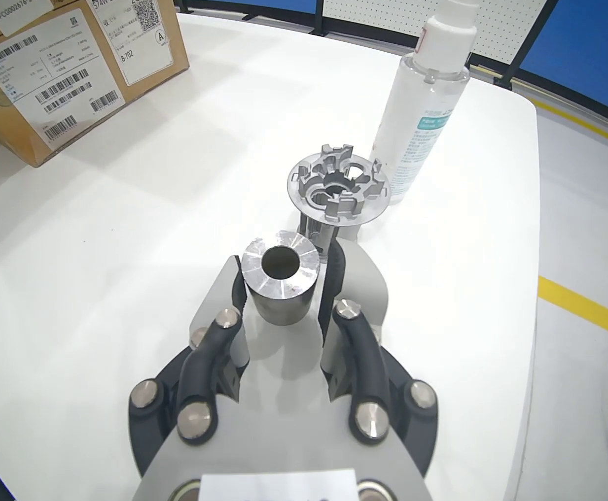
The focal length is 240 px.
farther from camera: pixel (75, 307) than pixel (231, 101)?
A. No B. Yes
A
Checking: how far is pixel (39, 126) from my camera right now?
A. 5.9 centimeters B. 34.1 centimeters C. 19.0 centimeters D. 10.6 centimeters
C
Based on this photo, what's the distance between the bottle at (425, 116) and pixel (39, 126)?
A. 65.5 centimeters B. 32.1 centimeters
B
